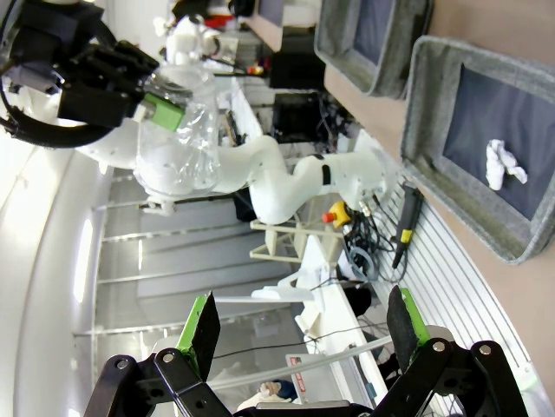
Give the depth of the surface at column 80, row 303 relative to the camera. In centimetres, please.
Roughly 248.6 centimetres

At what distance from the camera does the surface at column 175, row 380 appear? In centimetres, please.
Roughly 8.5 centimetres

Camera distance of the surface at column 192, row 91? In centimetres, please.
Roughly 25.4 centimetres

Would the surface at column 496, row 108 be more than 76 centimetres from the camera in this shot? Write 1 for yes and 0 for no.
0

